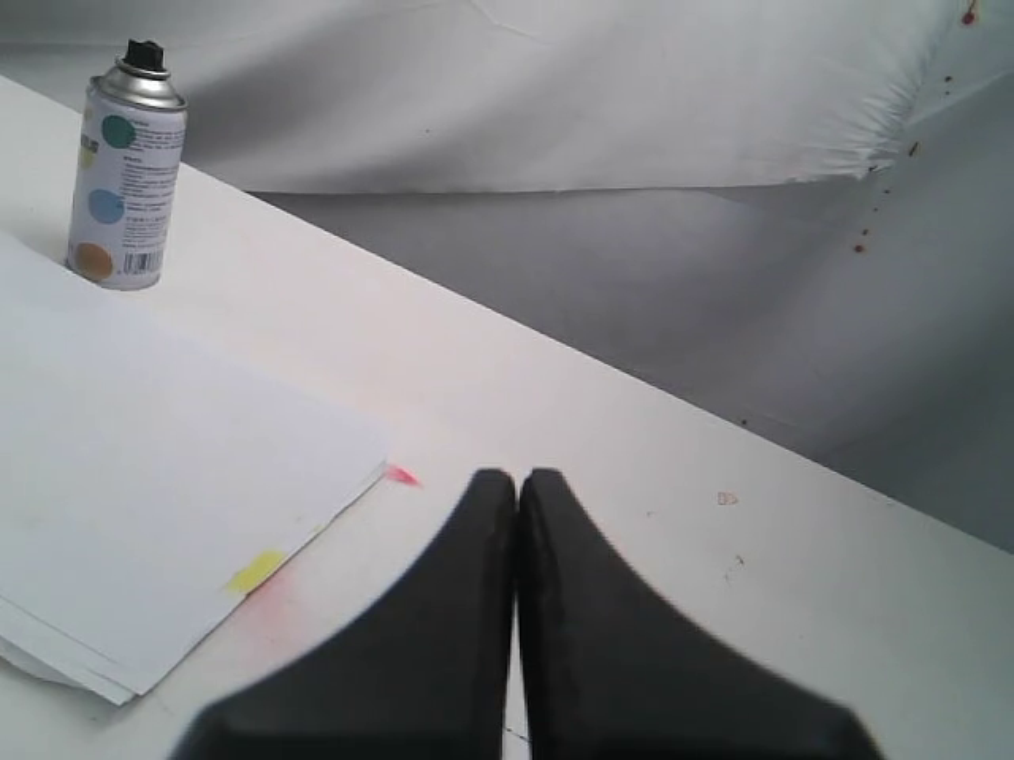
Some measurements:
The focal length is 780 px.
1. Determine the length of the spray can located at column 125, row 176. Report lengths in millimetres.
I'd say 163 millimetres.
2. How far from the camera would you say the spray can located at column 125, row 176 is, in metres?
0.491 metres.
